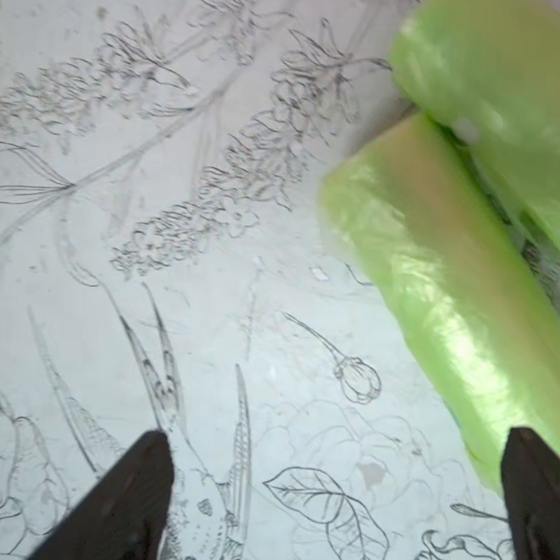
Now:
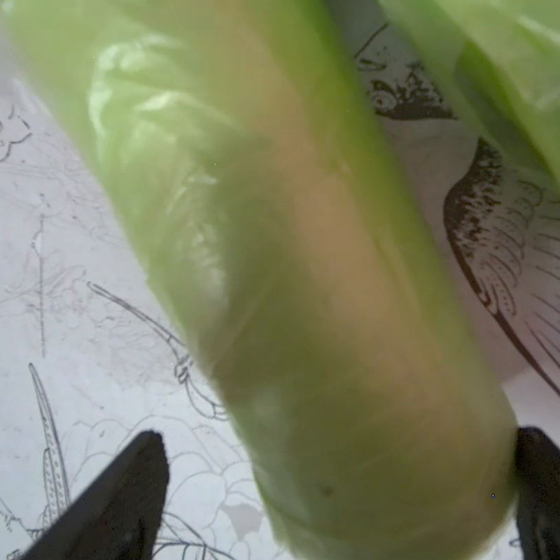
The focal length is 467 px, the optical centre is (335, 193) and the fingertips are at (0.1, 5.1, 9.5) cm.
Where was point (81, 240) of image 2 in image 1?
[282, 286]
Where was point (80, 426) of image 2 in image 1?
[265, 407]
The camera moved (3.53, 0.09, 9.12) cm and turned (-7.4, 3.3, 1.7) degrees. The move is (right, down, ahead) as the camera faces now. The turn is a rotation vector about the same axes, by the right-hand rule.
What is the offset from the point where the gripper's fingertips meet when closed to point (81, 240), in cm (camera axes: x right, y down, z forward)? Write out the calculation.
Match in image 1: (282, 286)
Lens distortion: small
Corrected for the turn = (282, 286) rotated by (7.4, -3.3, -1.7) degrees = (258, 227)
Parallax in x = 258 − 81 = 177 px
Pixels from centre = 258 − 335 = -77 px
Depth = (focal length × move right − pixels from centre × move ahead) / parallax = (467 × 3.53 − (-77) × 9.12) / 177 = (1648.51 − (-702.24)) / 177 = 2350.75 / 177 = 13.3 cm
Right of the camera = (x − centre x) × depth / focal length = (81 − 335) × 13.3 / 467 = -7.2 cm
Down from the camera = (y − centre y) × depth / focal length = (240 − 193) × 13.3 / 467 = 1.3 cm
From the fingertips = (right, down, depth) − fingertips = (-7.2, 1.3, 13.3) − (0.1, 5.1, 9.5) = (-7.3, -3.8, 3.8) cm
Would the fingertips close on that exact spot? no
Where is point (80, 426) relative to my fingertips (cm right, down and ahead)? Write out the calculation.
Match in image 1: (265, 407)
Lens distortion: small
Corrected for the turn = (265, 407) rotated by (7.4, -3.3, -1.7) degrees = (247, 342)
Parallax in x = 247 − 80 = 167 px
Pixels from centre = 247 − 335 = -88 px
Depth = (focal length × move right − pixels from centre × move ahead) / parallax = (467 × 3.53 − (-88) × 9.12) / 167 = (1648.51 − (-802.56)) / 167 = 2451.07 / 167 = 14.7 cm
Right of the camera ≈ -8.0 cm
Down from the camera ≈ 6.9 cm
From the fingertips = (right, down, depth) − fingertips = (-8.0, 6.9, 14.7) − (0.1, 5.1, 9.5) = (-8.1, 1.8, 5.2) cm
Would the fingertips close on that exact spot? no
